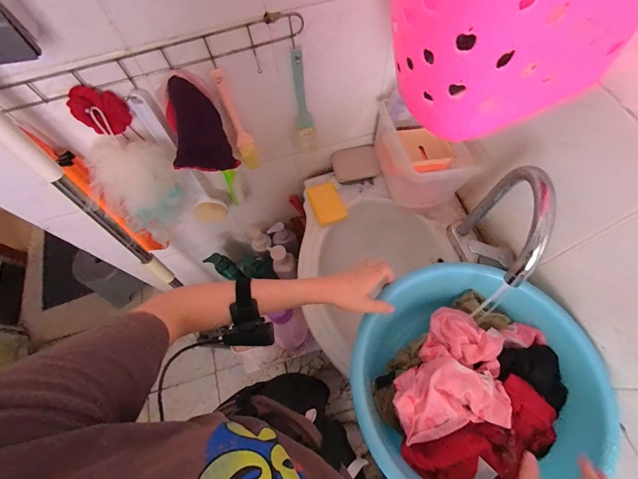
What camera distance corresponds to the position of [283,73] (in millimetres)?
521

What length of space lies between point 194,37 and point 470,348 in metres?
0.643

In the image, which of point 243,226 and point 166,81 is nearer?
point 166,81

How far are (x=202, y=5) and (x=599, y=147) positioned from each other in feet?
1.837

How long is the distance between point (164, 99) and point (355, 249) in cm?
48.8

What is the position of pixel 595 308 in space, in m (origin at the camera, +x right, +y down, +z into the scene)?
(0.416, 0.103, 0.459)

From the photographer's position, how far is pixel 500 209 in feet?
2.052

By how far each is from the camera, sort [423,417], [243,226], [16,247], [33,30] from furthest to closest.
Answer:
[16,247] > [243,226] > [423,417] > [33,30]

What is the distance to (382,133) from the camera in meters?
0.649

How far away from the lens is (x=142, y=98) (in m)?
0.483

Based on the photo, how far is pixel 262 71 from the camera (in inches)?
19.86

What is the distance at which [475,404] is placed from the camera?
1.491 feet

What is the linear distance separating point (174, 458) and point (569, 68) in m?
0.476

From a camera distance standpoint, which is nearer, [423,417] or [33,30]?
[33,30]

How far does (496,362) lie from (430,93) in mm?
441

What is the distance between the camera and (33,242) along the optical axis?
1543mm

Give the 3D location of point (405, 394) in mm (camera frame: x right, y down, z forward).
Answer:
(133, 237, 467)

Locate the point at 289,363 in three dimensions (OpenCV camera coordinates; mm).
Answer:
(-132, 556, 1378)

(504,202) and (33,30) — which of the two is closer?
(33,30)

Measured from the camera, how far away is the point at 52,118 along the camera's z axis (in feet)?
1.570

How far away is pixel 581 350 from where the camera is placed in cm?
47.5

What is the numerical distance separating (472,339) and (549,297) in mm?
149

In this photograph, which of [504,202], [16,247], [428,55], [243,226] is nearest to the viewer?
[428,55]
